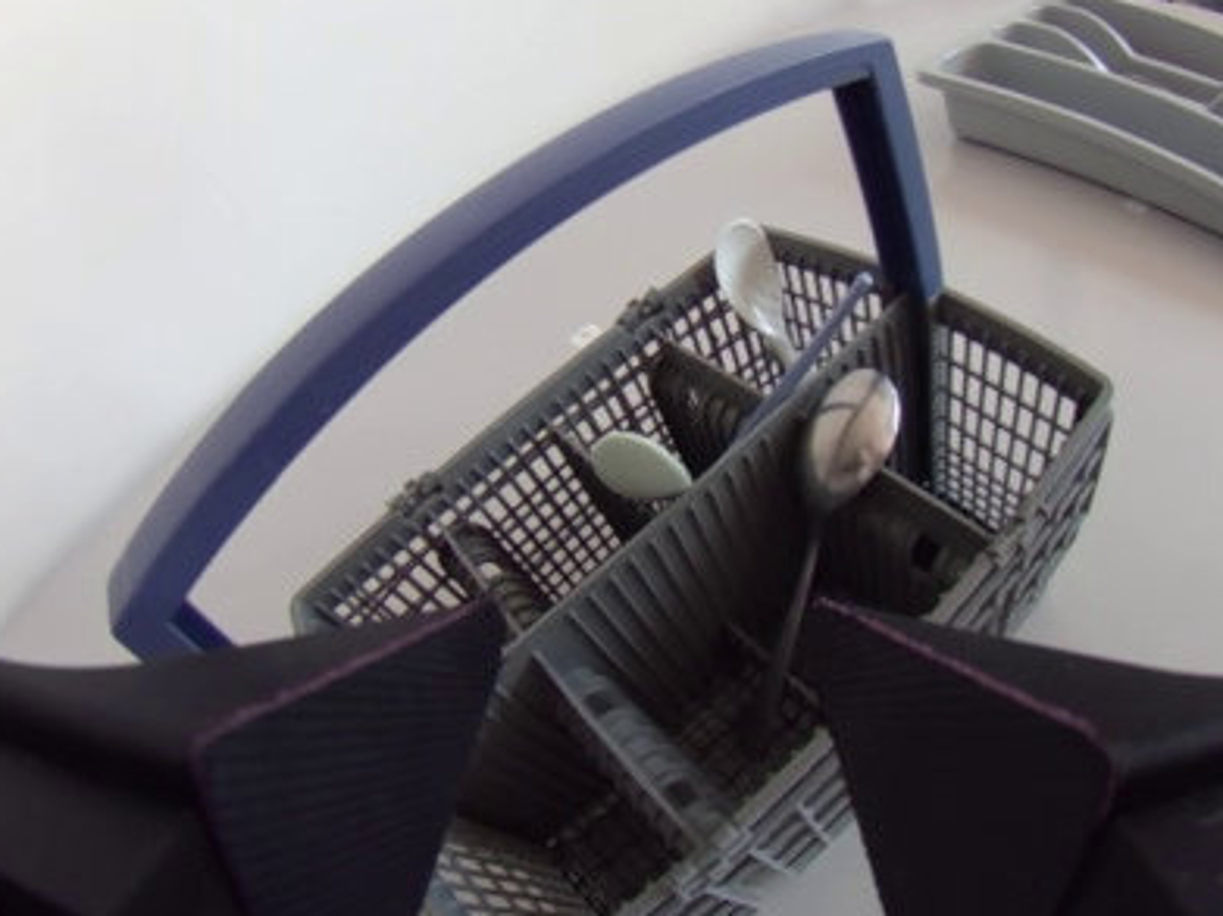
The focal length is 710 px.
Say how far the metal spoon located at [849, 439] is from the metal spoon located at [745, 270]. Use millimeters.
86 mm
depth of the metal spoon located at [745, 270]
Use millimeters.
247 mm
